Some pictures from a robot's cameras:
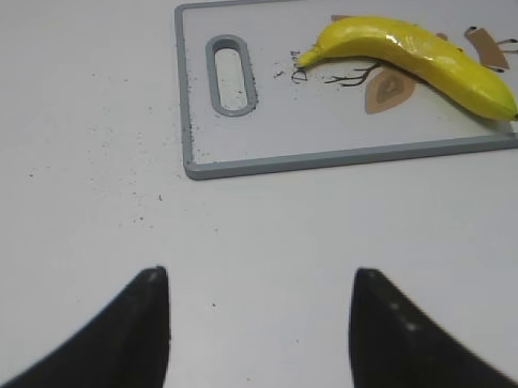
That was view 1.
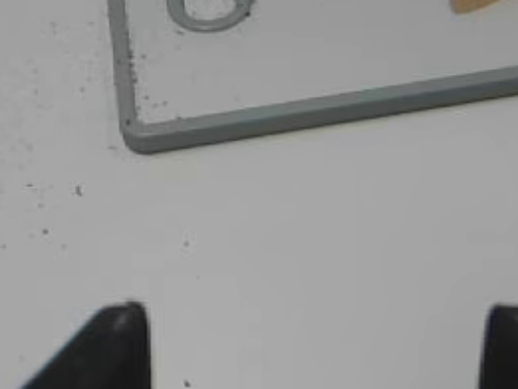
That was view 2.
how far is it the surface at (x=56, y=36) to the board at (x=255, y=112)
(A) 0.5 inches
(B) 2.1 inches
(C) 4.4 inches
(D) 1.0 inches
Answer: C
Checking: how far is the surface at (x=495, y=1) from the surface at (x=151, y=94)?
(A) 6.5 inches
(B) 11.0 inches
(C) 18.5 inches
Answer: A
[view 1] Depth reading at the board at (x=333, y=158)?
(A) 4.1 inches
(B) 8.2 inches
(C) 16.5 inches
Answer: C
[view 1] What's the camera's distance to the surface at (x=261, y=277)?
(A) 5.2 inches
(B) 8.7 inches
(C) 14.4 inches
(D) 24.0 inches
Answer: C
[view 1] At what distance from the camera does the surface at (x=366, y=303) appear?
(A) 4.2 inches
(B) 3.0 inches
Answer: A
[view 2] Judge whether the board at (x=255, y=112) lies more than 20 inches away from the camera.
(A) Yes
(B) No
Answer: B
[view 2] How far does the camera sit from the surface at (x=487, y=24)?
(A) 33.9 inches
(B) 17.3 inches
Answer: B
